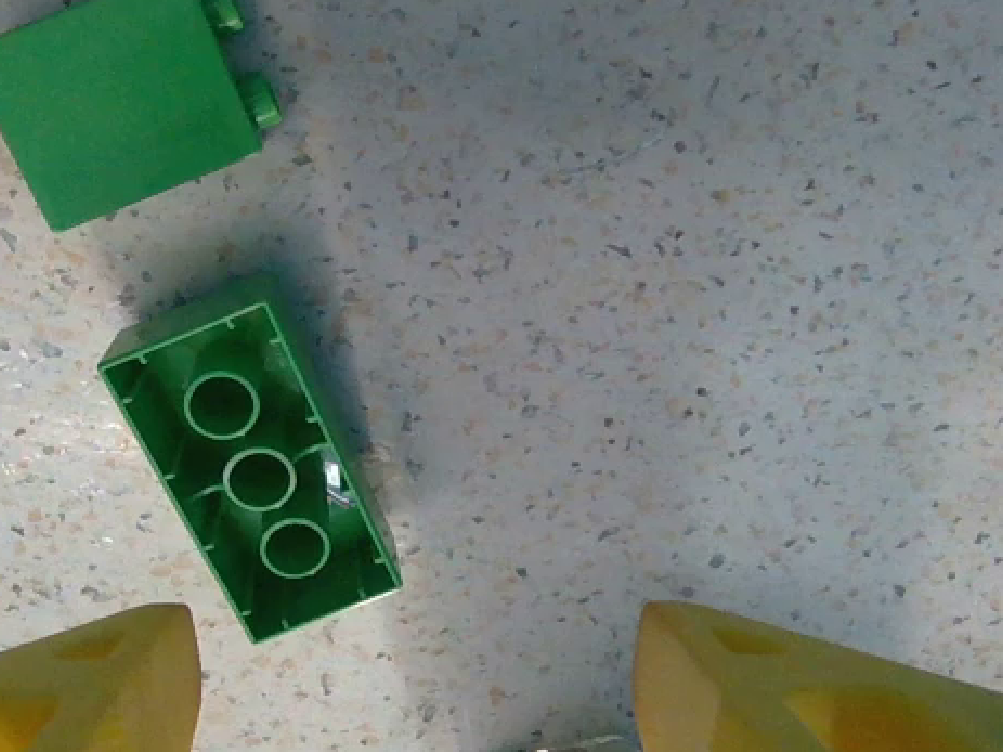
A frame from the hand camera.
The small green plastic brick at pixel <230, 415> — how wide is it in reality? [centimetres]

It measures about 3.3 centimetres.

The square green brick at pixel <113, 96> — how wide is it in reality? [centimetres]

It measures about 3.8 centimetres.

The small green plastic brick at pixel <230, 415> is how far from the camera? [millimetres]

Maybe 153 millimetres.

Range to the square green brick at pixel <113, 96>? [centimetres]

About 13.5 centimetres from the camera.

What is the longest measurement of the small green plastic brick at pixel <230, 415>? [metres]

Best guess, 0.064 metres.

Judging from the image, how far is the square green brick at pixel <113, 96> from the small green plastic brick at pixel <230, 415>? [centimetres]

Approximately 5.8 centimetres.

